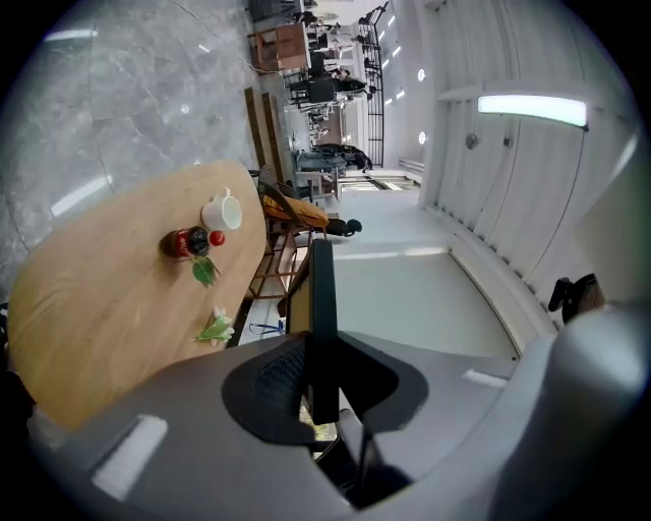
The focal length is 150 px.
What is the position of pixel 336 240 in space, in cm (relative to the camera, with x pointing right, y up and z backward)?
(16.9, 23.0, -189.6)

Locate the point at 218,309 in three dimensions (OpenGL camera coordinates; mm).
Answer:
(-317, -155, -405)

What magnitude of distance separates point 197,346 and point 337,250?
167.0 centimetres

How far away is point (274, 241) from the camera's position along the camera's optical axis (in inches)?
73.99

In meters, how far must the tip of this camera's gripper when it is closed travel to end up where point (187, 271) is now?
0.41

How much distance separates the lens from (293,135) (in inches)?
94.54

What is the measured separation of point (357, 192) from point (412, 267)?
243.2cm

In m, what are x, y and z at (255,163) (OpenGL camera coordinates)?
(-0.799, 1.152, -1.595)

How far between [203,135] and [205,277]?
43.42 inches

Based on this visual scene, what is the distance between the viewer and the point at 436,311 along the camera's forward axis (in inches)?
47.97

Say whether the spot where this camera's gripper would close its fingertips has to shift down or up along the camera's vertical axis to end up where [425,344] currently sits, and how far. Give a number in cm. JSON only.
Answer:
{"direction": "down", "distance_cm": 63.8}

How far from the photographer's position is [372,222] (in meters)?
2.22

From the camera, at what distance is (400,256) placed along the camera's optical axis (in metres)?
1.87

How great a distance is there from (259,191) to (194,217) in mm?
679

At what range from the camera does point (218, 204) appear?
0.36m

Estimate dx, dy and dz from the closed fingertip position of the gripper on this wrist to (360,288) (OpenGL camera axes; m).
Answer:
(0.384, -0.250, -1.436)

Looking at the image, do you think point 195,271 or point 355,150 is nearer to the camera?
point 195,271

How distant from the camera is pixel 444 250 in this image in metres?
1.85

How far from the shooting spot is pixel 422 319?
46.95 inches

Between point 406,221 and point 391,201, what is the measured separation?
2.883 feet

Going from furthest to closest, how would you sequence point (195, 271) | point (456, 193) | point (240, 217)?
point (456, 193) → point (240, 217) → point (195, 271)

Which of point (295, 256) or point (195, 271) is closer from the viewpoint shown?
point (195, 271)

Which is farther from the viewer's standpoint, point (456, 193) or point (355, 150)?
point (355, 150)

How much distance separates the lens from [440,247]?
6.031 feet

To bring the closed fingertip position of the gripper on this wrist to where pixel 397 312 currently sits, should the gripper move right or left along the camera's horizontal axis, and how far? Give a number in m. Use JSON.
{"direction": "right", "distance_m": 0.673}

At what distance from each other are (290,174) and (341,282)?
1.92 m

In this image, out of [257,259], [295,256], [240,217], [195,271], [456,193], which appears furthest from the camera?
[456,193]
